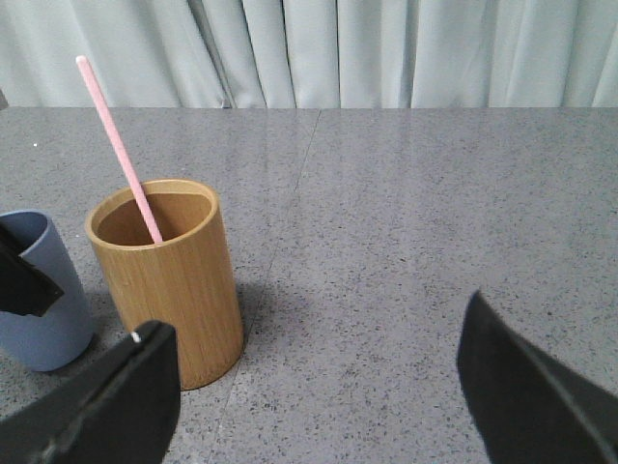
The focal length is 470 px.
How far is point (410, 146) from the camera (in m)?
0.631
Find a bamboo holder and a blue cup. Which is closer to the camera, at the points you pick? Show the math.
Bamboo holder: pixel (174, 281), depth: about 28.9 cm
Blue cup: pixel (50, 338), depth: about 33.9 cm
Comparison: 28.9 < 33.9
Closer: bamboo holder
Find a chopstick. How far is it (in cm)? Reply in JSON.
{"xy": [118, 148], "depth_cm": 31.7}
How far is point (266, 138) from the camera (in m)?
0.677
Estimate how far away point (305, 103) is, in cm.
75.5
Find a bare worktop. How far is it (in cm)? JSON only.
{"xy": [434, 214], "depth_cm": 50.4}
